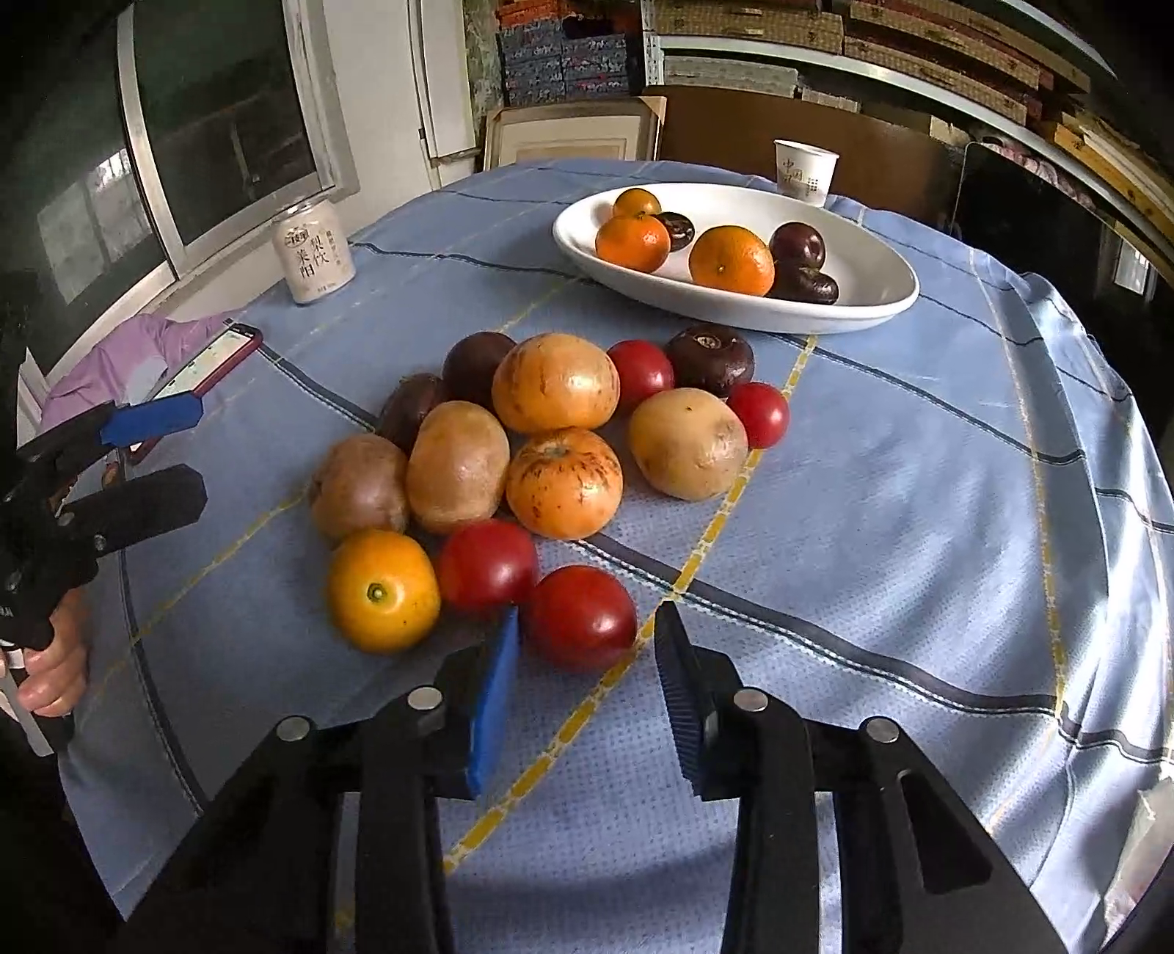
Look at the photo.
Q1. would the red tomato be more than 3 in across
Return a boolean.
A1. False

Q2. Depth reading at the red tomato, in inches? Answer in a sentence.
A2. It's about 4.4 in away.

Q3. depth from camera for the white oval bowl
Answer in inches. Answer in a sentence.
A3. The camera is 9.5 in from the white oval bowl.

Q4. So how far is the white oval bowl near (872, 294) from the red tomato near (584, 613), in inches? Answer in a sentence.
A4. I get 11.3 in.

